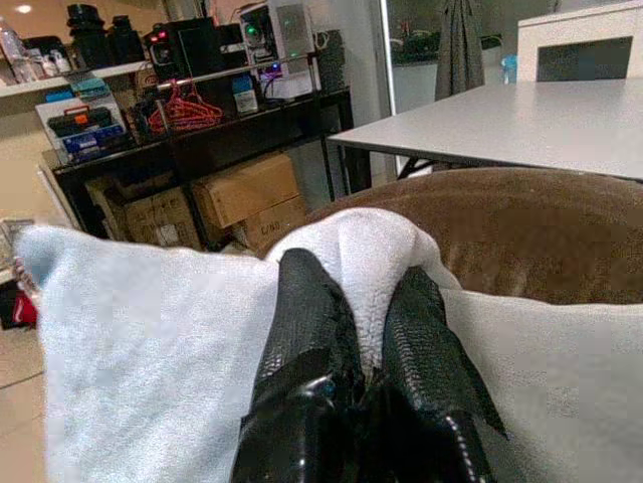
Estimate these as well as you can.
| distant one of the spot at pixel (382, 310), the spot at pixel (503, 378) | The spot at pixel (503, 378) |
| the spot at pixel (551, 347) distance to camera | 9.6 centimetres |
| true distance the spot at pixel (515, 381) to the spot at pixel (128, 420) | 9.1 centimetres |
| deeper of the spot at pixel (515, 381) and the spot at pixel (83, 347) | The spot at pixel (83, 347) |
